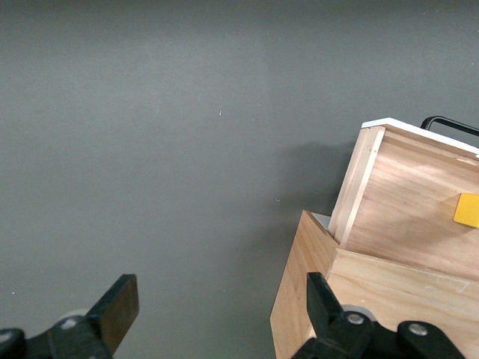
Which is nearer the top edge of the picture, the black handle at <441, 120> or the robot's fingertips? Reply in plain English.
The black handle at <441, 120> is closer to the top edge than the robot's fingertips.
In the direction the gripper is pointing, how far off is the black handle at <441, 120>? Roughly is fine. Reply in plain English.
Along the gripper's pointing direction, the black handle at <441, 120> lies ahead of the fingertips by 26 centimeters.
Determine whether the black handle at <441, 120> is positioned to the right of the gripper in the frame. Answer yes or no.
Yes
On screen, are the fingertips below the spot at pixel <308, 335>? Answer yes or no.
No.
